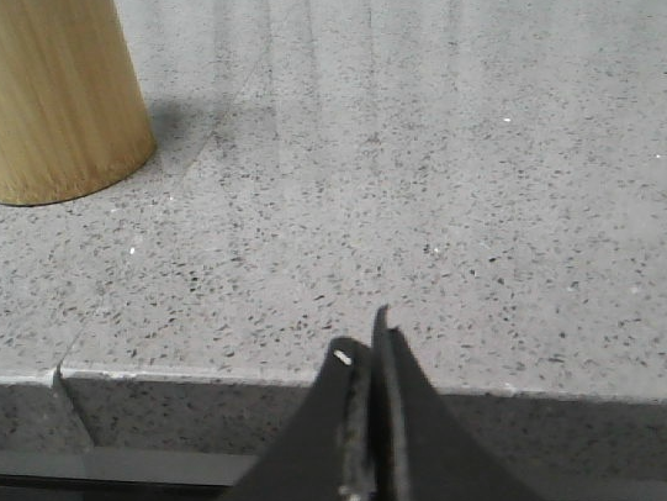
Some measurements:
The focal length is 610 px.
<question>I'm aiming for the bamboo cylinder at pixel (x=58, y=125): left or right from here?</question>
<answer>Hmm, left.</answer>
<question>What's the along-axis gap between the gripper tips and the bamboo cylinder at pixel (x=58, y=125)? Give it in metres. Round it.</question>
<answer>Looks like 0.14m.</answer>
